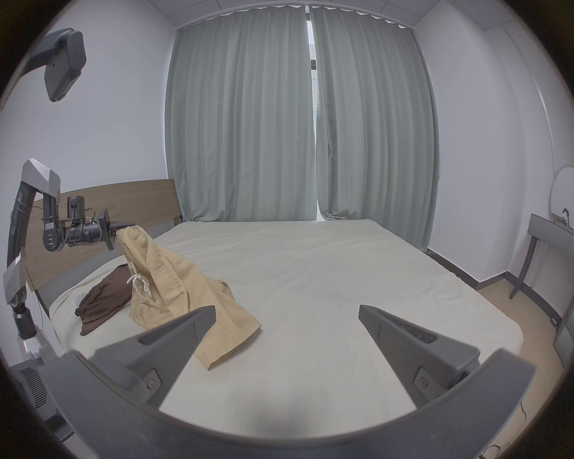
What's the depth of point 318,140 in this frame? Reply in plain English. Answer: 123.7 centimetres from the camera.
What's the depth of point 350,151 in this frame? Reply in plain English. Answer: 122.4 centimetres from the camera.
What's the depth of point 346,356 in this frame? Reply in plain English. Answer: 27.7 centimetres from the camera.
